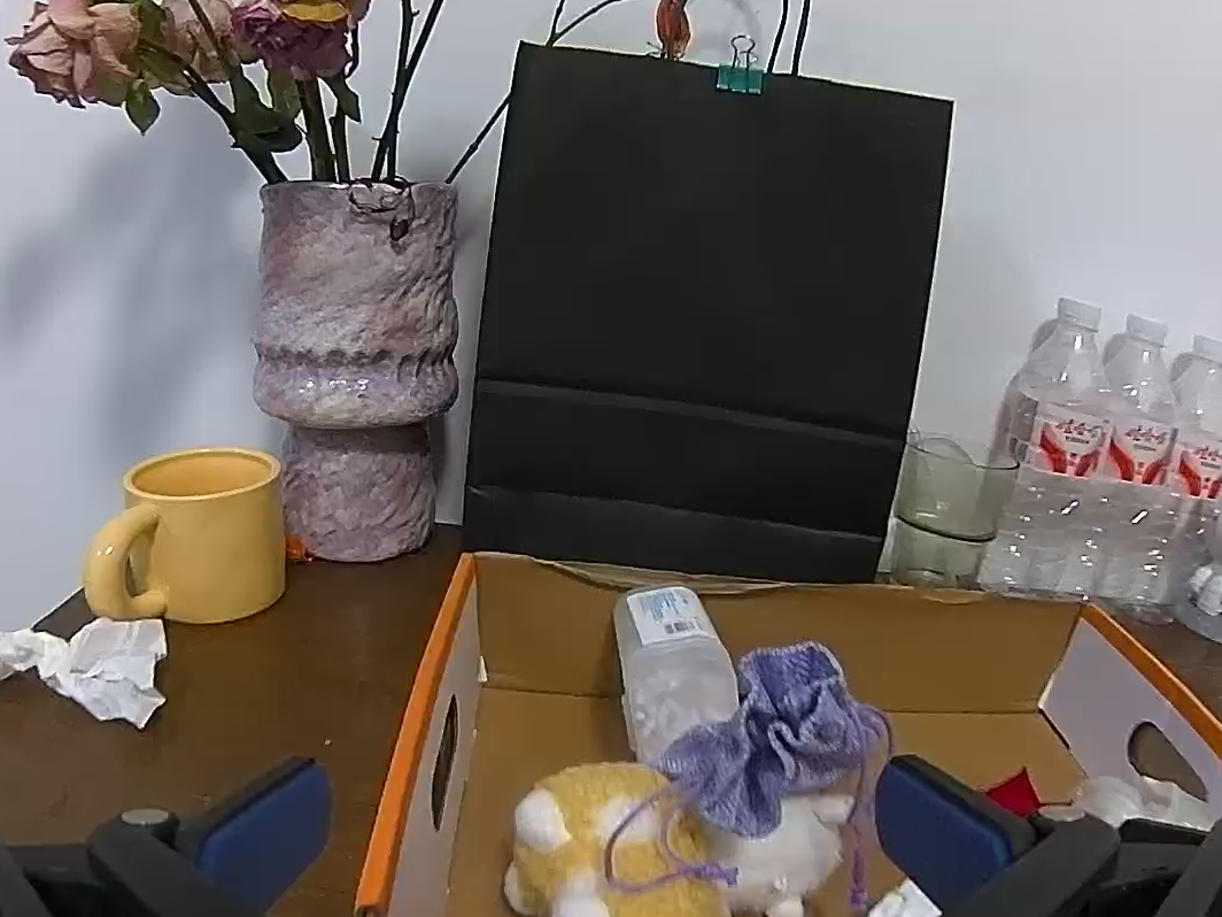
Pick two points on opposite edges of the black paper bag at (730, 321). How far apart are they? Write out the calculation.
True span ~ 25.0 cm
Edge pixels: (483, 291), (922, 345)
Span in the image = sqrt((922 - 483)**2 + (345 - 291)**2) = 442 px
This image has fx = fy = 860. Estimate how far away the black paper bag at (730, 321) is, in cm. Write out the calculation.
Depth = focal length * true span / span in the image = 860 * 25.0 / 442 = 48.6 cm
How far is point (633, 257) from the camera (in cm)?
45.7
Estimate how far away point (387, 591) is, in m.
0.51
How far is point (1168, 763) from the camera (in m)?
0.32
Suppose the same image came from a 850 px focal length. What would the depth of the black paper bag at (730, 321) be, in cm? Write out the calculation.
Depth = focal length * true span / span in the image = 850 * 25.0 / 442 = 48.1 cm
